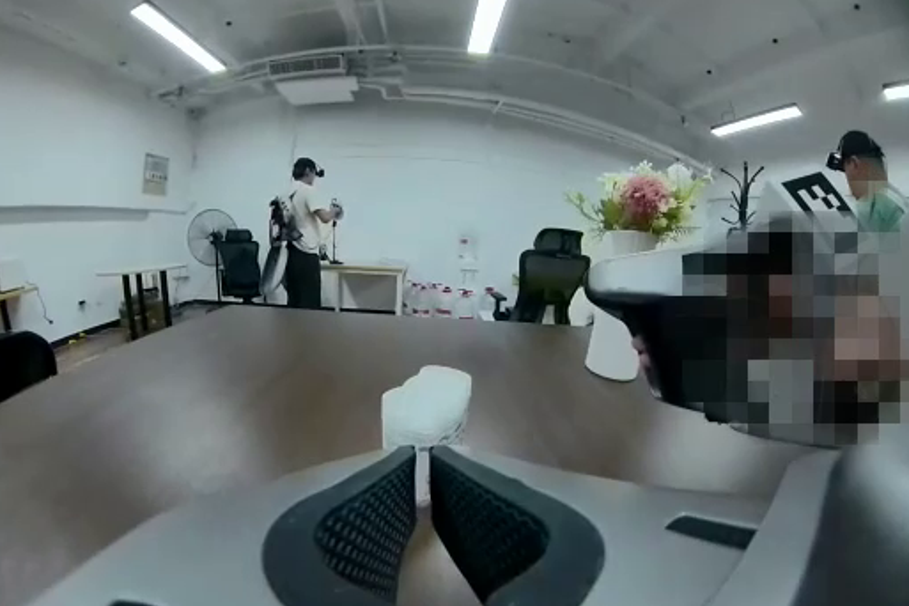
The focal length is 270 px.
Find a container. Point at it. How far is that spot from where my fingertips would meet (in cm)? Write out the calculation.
Where the fingertips would meet: at (439, 439), depth ≈ 11.0 cm
Container: at (429, 406), depth ≈ 16.1 cm
Forward = object depth − fingertip depth = 16.1 − 11.0 = 5.1 cm
Right of the fingertips ≈ -0.3 cm
Down from the fingertips ≈ 0.3 cm
Total distance = √(forward² + right² + down²) = √(5.1² + (-0.3)² + 0.3²) = 5.1 cm
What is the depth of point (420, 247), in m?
3.136
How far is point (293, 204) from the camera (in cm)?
189.0
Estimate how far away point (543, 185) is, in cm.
295.8
